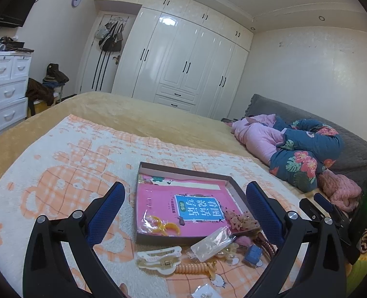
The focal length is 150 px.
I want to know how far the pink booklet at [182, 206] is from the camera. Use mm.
Maybe 337 millimeters.
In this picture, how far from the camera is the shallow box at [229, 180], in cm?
About 48.1 centimeters.
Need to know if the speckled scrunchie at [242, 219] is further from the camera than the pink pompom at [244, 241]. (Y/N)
Y
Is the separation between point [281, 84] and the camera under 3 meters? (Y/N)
Y
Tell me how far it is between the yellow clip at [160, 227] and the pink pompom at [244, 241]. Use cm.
Just about 17.4 centimeters.
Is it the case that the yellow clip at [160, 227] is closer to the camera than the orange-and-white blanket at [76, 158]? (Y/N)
Y
